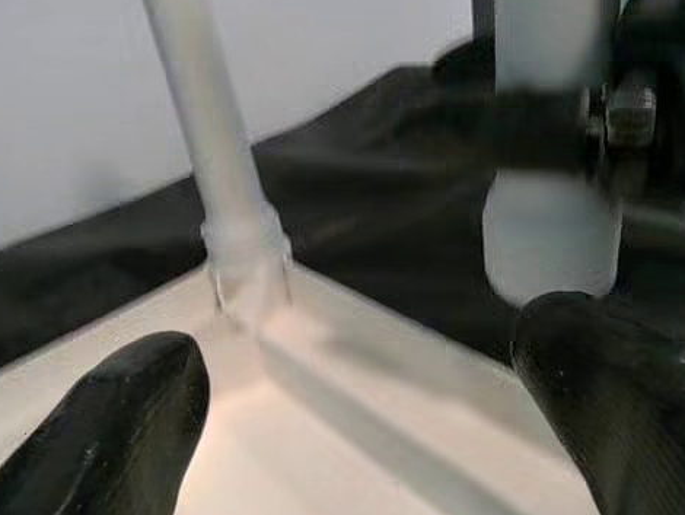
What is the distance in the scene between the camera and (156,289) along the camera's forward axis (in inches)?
16.31

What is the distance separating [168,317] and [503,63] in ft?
0.789

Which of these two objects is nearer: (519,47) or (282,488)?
(519,47)

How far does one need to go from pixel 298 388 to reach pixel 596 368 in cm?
23.4

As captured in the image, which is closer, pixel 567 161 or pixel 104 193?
pixel 567 161

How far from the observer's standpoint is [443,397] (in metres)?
0.270

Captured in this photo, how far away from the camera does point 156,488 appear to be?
77mm

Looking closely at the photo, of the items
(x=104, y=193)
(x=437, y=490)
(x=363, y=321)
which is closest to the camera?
(x=437, y=490)

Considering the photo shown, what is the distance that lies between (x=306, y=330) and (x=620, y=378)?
259 mm

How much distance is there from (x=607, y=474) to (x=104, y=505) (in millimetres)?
62

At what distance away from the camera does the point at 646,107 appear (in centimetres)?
15.8

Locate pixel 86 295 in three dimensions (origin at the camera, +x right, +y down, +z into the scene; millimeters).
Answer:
(-186, 28, 423)

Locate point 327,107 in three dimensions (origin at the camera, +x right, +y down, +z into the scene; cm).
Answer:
(-2.0, -18.7, 74.5)

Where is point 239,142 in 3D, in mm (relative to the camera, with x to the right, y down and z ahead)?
(-59, -66, 340)

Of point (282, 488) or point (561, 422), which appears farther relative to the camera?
point (282, 488)

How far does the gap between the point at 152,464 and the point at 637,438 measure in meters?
0.060

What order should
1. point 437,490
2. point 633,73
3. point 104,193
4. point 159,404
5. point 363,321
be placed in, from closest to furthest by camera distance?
point 159,404 < point 633,73 < point 437,490 < point 363,321 < point 104,193

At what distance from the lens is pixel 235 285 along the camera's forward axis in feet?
1.167

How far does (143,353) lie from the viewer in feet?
0.281

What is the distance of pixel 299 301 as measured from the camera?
344mm

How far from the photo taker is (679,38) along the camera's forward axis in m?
0.152

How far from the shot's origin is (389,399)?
27.8 cm

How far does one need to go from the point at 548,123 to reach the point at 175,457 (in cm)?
13.5
